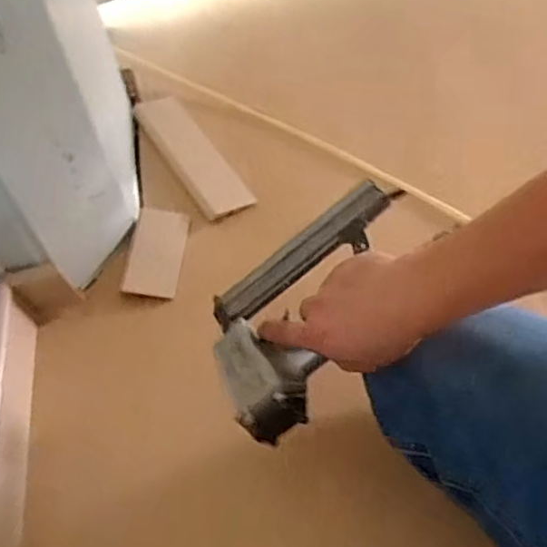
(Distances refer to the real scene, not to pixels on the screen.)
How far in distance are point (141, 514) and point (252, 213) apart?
1.313 ft

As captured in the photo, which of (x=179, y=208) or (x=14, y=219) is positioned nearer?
(x=14, y=219)

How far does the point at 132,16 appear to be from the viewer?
1151 millimetres

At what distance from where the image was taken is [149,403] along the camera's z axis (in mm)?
682

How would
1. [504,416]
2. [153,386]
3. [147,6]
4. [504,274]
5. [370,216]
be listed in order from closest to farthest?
1. [504,274]
2. [504,416]
3. [370,216]
4. [153,386]
5. [147,6]

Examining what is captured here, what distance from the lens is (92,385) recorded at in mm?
692

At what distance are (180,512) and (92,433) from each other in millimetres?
128

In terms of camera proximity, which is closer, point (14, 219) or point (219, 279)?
point (14, 219)

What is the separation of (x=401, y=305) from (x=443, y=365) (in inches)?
3.00

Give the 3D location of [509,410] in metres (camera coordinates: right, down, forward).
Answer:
(0.181, 0.105, 0.476)

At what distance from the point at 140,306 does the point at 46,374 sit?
0.132m

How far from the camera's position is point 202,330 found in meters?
0.722

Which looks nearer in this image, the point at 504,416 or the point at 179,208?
the point at 504,416

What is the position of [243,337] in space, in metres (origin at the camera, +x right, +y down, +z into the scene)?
(-0.028, 0.061, 0.589)

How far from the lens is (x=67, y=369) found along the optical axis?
704 millimetres

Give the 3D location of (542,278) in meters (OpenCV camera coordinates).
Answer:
(0.185, 0.004, 0.429)

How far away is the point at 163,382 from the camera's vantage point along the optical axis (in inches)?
27.08

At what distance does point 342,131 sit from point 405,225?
2.125 ft

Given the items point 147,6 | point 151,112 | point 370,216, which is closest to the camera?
point 370,216

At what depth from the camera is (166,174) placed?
0.875m

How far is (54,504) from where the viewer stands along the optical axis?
641 mm

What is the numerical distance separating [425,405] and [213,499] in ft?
0.840

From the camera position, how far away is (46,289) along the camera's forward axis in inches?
29.54
